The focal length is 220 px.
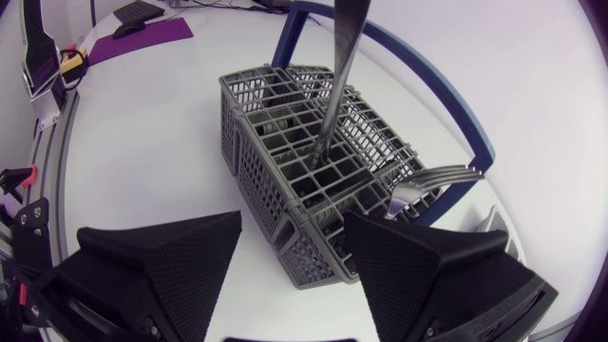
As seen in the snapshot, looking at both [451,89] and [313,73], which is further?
[313,73]

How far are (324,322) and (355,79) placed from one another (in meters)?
0.55

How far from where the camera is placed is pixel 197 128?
0.31 meters

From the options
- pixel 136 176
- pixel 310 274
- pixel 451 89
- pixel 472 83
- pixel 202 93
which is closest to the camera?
pixel 451 89

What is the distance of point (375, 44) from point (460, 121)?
2.342ft

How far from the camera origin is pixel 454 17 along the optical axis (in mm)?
387

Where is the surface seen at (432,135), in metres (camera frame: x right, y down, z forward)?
(0.361, -0.065, 0.483)

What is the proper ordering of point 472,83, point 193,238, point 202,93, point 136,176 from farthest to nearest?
1. point 472,83
2. point 202,93
3. point 136,176
4. point 193,238

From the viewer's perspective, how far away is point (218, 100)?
0.36m

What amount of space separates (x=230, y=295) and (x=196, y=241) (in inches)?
6.67

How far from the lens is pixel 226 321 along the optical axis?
0.543 ft

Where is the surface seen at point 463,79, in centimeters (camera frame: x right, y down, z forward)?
(48.4, -23.4, 45.1)

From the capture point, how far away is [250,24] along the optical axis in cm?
64.3

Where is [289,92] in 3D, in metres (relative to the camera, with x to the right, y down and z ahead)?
(-0.006, -0.069, 0.214)

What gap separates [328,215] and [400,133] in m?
0.37

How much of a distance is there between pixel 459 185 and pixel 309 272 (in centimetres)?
13.3

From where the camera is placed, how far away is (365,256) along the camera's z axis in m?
0.08

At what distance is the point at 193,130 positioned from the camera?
302 millimetres

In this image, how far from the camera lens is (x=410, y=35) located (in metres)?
0.54

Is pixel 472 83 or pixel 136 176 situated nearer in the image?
pixel 136 176

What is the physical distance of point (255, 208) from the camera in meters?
0.23

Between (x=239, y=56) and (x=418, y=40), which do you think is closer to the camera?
(x=239, y=56)

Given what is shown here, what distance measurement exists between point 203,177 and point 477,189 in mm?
610
